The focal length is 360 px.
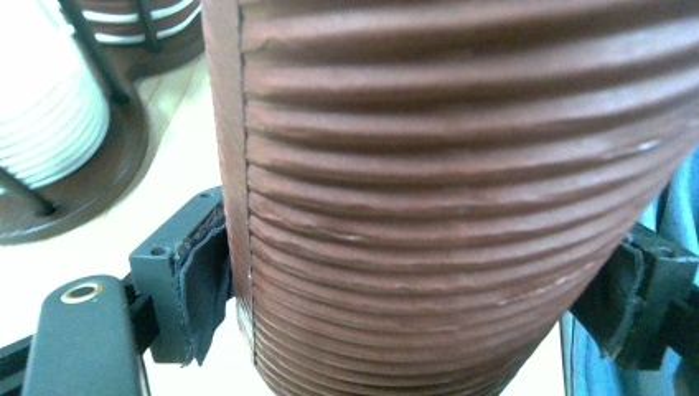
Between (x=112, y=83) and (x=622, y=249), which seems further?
(x=112, y=83)

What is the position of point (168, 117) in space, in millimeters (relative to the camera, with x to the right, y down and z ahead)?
(-98, -44, 196)

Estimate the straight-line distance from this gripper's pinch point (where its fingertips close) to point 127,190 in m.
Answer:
0.14

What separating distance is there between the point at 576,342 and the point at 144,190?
0.24m

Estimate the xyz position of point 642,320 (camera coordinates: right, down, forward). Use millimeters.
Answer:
(49, 21, 59)

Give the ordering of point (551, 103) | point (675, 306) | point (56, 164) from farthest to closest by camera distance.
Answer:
1. point (56, 164)
2. point (675, 306)
3. point (551, 103)

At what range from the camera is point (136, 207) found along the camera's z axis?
6.79 inches

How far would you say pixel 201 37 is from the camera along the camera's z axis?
21.1cm

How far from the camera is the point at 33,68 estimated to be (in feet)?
0.40

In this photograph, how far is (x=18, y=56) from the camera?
0.387ft

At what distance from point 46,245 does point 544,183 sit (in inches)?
7.73

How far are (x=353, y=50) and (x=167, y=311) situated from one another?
5.4cm

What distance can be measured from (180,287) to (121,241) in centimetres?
12.8

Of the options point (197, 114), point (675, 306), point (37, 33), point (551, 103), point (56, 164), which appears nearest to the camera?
point (551, 103)

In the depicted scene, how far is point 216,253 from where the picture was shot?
0.07m

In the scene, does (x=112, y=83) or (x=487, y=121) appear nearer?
(x=487, y=121)

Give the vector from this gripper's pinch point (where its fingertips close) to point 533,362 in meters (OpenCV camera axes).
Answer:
(0.087, 0.080, 0.075)

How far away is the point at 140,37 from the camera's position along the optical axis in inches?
7.38

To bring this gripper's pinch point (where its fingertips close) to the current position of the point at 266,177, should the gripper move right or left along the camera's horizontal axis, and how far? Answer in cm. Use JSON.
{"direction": "left", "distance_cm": 2.0}

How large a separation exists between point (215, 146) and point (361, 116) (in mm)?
178

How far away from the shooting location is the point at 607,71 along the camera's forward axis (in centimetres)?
3.3

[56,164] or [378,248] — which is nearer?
[378,248]

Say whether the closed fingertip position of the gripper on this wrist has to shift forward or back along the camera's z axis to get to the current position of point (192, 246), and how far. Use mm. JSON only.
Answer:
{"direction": "back", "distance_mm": 46}

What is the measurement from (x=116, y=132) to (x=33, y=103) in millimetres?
47

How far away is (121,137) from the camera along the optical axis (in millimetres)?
173

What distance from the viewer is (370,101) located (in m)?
0.03

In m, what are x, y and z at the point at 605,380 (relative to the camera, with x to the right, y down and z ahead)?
(0.130, 0.092, 0.178)
